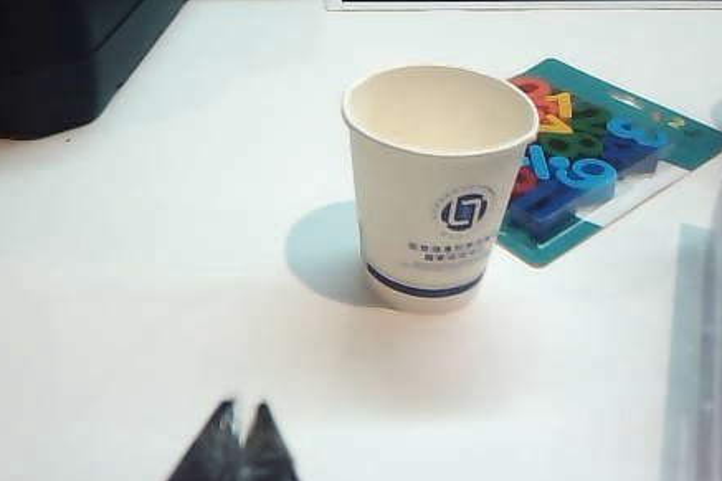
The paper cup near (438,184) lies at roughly 270 mm from the camera.
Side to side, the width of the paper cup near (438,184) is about 62 mm.
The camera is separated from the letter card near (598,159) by 396 mm.
